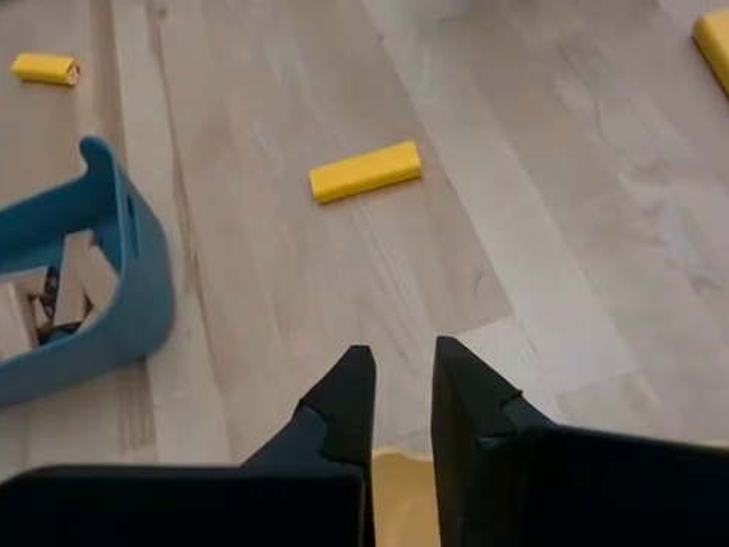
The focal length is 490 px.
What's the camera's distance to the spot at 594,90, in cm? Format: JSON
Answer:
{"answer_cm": 34.9}
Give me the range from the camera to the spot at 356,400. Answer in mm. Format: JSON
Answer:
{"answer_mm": 80}
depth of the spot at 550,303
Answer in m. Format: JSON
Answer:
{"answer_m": 0.295}
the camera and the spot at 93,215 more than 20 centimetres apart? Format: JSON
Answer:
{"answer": true}
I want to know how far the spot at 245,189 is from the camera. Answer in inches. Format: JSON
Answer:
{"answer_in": 14.4}
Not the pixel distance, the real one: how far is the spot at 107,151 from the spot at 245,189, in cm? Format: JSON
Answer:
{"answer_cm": 9.9}
